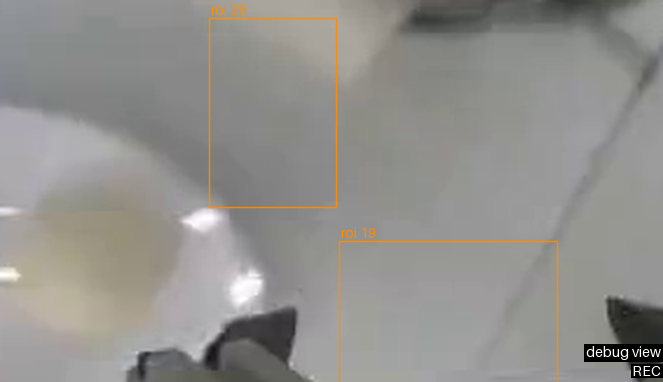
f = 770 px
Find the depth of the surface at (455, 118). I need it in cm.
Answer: 54.2
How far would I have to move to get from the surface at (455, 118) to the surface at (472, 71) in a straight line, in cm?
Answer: 3.6
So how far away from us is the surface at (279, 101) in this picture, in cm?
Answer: 49.1
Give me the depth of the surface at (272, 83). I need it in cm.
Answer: 48.8
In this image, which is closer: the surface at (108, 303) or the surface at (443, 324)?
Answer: surface at (108, 303)
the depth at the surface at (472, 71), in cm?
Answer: 54.2
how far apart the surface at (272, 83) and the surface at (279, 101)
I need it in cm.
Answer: 1.3
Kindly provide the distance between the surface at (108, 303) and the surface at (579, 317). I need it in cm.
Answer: 35.6
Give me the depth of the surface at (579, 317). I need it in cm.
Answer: 60.2
